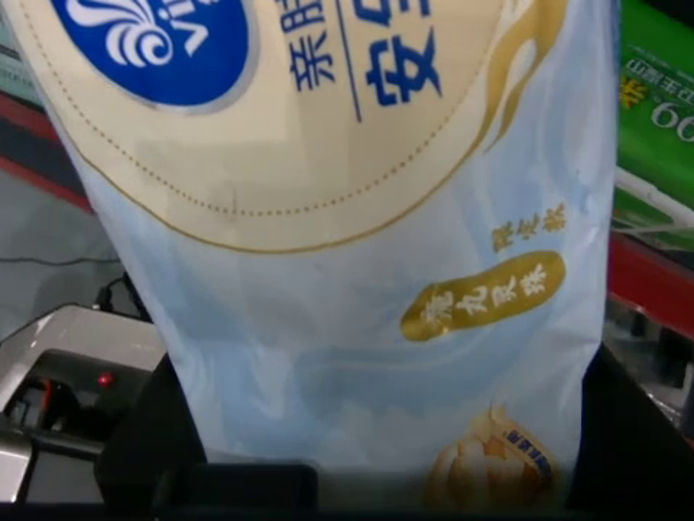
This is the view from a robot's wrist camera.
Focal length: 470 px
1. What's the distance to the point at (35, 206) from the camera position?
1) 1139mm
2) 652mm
1
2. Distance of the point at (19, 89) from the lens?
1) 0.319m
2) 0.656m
2
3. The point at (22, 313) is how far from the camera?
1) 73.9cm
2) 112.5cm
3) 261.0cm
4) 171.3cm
2
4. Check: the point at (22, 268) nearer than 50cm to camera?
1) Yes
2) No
2
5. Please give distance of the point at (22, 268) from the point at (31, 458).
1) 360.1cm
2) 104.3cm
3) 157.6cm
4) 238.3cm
2
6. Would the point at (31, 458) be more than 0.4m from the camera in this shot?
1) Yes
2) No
2
